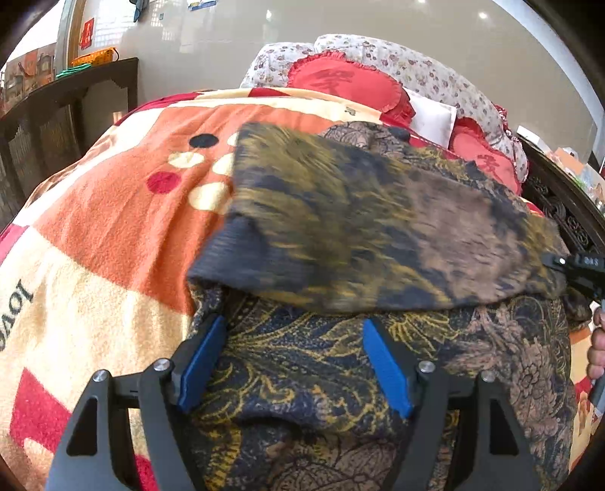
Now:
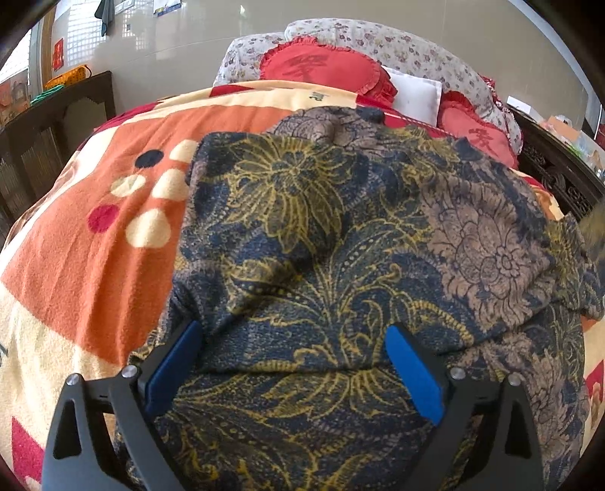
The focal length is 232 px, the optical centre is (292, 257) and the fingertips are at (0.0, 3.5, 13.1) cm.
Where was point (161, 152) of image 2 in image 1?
[216, 136]
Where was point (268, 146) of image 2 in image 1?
[311, 146]
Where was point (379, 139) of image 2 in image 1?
[405, 154]
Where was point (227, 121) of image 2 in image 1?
[277, 121]
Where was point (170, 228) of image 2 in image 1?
[233, 200]
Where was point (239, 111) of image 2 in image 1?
[287, 114]
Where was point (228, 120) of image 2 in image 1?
[278, 120]
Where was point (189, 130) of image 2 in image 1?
[243, 122]
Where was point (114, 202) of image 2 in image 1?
[173, 171]
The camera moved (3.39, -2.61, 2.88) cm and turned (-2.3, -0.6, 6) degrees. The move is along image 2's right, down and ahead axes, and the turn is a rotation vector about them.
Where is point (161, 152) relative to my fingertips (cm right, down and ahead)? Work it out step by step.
Same point in image 1: (216, 136)
Lens distortion: too large to triangulate
Estimated depth: about 17.9 cm
Right of the camera: about -12.5 cm
Down from the camera: about -10.1 cm
Offset = (right, down, depth) - fingertips = (-12.5, -10.1, 17.9) - (0.0, 3.5, 13.1) = (-12.5, -13.6, 4.8) cm
Would the fingertips close on that exact spot? no
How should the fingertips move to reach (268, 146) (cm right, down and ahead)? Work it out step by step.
Same point in image 1: (311, 146)
Lens distortion: too large to triangulate
Estimated depth: about 14.1 cm
Right of the camera: about -1.6 cm
Down from the camera: about -7.4 cm
Offset = (right, down, depth) - fingertips = (-1.6, -7.4, 14.1) - (0.0, 3.5, 13.1) = (-1.6, -10.9, 1.0) cm
Would the fingertips close on that exact spot? no
